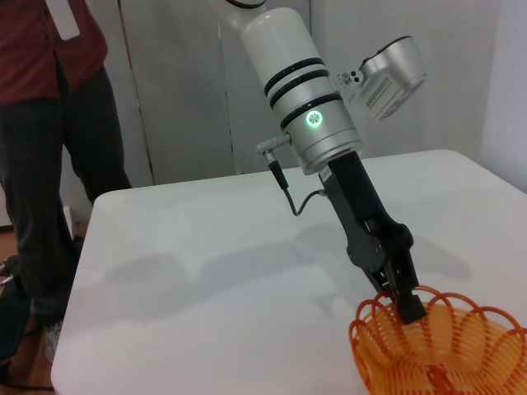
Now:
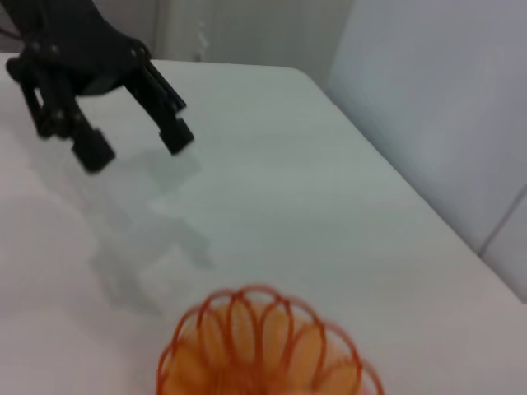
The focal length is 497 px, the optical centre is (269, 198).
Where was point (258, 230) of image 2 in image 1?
[432, 280]
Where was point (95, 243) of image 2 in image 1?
[297, 296]
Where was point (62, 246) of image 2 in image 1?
[274, 298]
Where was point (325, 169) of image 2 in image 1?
[491, 227]
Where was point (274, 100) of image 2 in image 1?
[431, 177]
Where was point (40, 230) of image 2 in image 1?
[257, 289]
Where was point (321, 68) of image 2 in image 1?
[474, 145]
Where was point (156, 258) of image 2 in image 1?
[346, 304]
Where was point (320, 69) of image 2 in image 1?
[473, 146]
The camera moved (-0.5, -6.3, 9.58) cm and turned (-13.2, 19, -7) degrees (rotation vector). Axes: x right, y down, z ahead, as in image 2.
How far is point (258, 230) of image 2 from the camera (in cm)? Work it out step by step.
In image 1: (432, 280)
Lens distortion: small
Without the rotation = (432, 280) rotated by (13.2, -19, 7) degrees = (257, 171)
Disparity in y = 171 - 230 = -59 px
Pixels from centre = 171 - 198 = -27 px
Depth = (focal length * move down - pixels from centre * move ahead) / disparity = (497 * (-6.3) - (-27) * 9.58) / (-59) = (-3131.1 - (-258.66)) / (-59) = -2872.44 / (-59) = 48.7 cm
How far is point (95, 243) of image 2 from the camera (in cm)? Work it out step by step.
In image 1: (297, 296)
Lens distortion: small
Without the rotation = (297, 296) rotated by (13.2, -19, 7) degrees = (124, 173)
Disparity in y = 173 - 243 = -70 px
Pixels from centre = 173 - 198 = -25 px
Depth = (focal length * move down - pixels from centre * move ahead) / disparity = (497 * (-6.3) - (-25) * 9.58) / (-70) = (-3131.1 - (-239.5)) / (-70) = -2891.6 / (-70) = 41.3 cm
